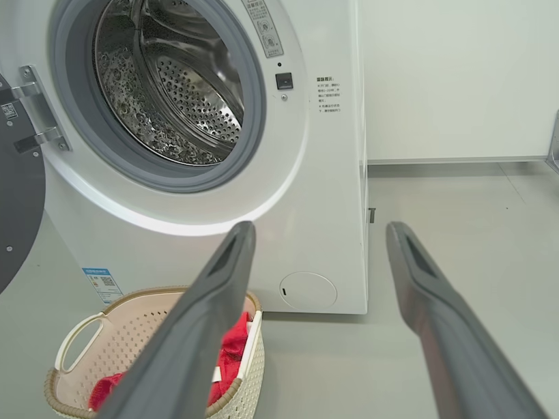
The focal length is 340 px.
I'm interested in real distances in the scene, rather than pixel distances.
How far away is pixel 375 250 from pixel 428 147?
0.420 meters

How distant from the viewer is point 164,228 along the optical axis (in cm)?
58.0

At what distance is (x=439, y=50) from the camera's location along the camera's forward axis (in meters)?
0.827

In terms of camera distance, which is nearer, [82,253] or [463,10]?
[82,253]

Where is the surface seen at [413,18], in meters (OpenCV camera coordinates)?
(0.336, -0.481, 0.801)

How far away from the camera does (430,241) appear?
2.555 feet

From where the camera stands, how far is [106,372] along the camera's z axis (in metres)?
0.532

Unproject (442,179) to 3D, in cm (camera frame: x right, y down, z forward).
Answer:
(51.9, -9.3, 102.9)

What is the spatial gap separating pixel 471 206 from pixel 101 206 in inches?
34.46

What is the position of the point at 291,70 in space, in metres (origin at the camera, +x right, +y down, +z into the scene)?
(0.014, -0.171, 0.408)

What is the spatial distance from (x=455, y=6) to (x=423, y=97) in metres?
0.231

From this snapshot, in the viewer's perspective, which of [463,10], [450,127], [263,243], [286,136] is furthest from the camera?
[450,127]

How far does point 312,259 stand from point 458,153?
69.4cm

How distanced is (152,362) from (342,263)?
496 mm

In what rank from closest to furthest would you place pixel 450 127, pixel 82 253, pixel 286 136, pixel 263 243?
pixel 286 136 < pixel 263 243 < pixel 82 253 < pixel 450 127

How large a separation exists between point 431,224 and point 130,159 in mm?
703

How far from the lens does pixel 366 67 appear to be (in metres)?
0.897

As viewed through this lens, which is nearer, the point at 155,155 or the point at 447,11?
the point at 155,155

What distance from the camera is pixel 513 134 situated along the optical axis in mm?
898

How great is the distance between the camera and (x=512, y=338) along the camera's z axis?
1.745 feet

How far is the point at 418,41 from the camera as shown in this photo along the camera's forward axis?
0.828 m

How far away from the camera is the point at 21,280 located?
2.997 feet
